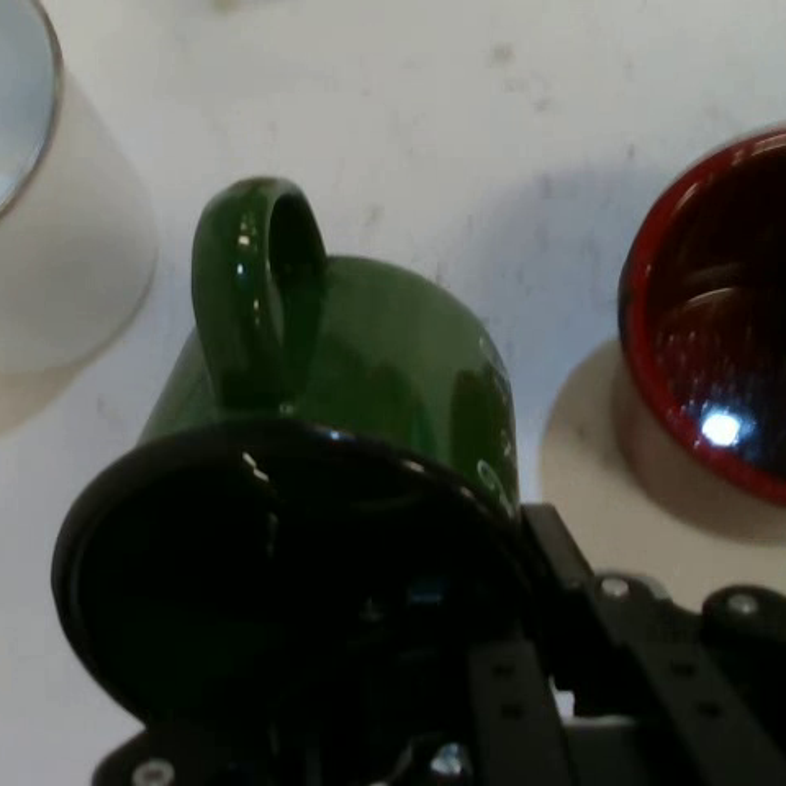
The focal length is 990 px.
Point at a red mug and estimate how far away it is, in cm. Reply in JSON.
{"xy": [737, 282], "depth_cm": 30.3}
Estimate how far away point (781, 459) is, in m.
0.296
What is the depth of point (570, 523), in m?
0.306
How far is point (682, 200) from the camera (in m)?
0.234
